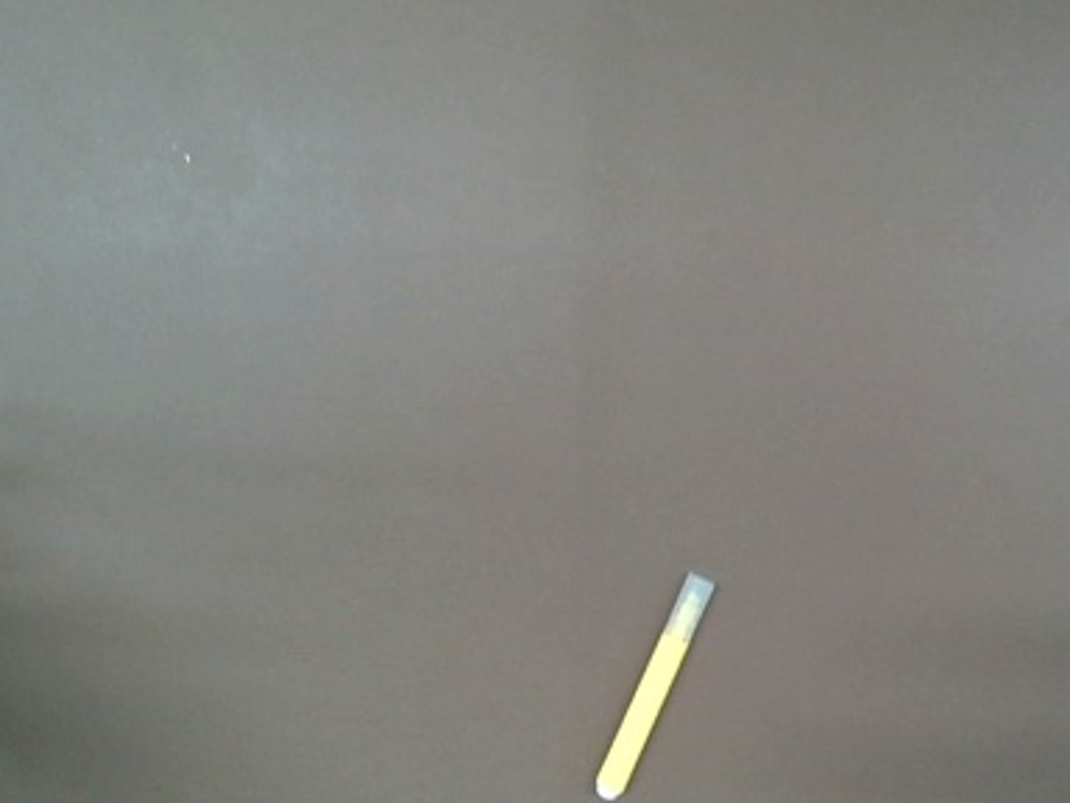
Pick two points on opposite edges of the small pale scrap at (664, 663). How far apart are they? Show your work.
Real size ≈ 13.5 cm
Endpoints: (604, 799), (702, 577)
Apparent size = √((702 - 604)² + (799 - 577)²) = 243 px
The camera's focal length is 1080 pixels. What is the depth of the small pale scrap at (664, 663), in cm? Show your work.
Distance = focal length × real size / apparent size = 1080 × 13.5 / 243 = 60.0 cm
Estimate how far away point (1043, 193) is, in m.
0.563
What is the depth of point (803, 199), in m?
0.564
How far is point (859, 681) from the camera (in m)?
0.589
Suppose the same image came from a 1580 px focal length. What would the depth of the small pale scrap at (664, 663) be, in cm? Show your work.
Distance = focal length × real size / apparent size = 1580 × 13.5 / 243 = 87.8 cm
